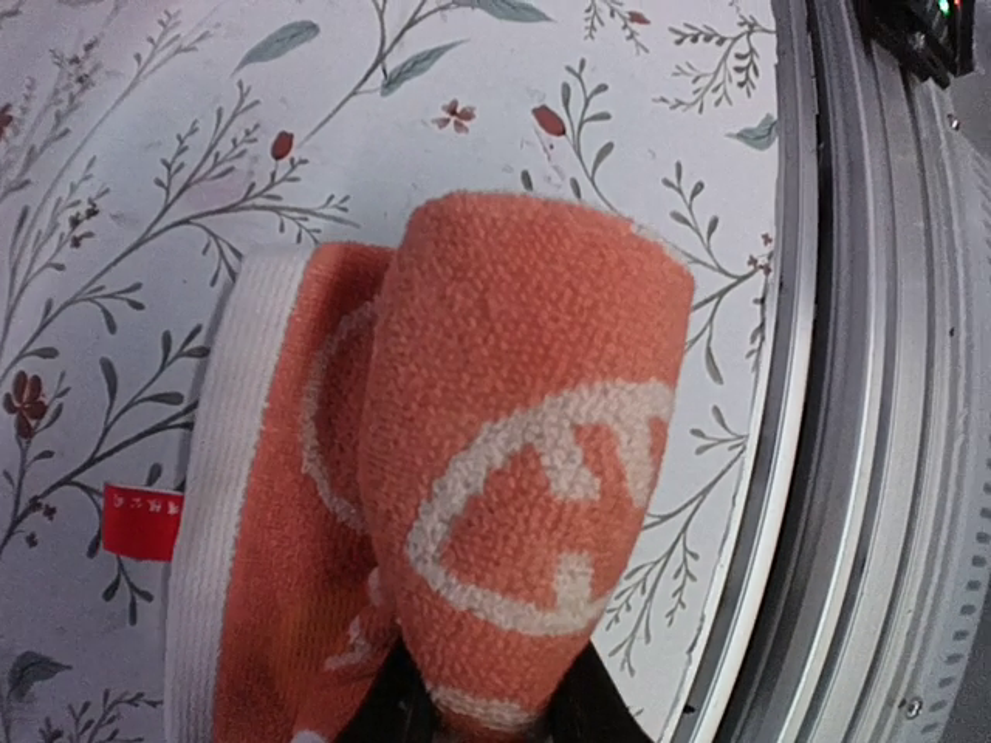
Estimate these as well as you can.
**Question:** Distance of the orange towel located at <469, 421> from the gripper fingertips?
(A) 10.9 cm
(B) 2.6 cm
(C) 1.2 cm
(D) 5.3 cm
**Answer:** (D) 5.3 cm

